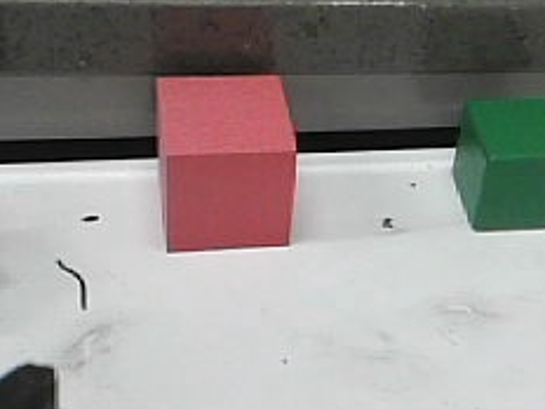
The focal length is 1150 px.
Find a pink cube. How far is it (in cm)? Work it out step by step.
Position in the image: (226, 128)
Edge pixels: (225, 79), (229, 246)
Apparent size = √((229 - 225)² + (246 - 79)²) = 167 px
Physical size ≈ 8.0 cm
Distance from the camera = focal length × physical size / apparent size = 1150 × 8.0 / 167 = 55.1 cm
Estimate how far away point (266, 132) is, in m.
0.532
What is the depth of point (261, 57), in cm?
57.5
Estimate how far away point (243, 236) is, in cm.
55.3
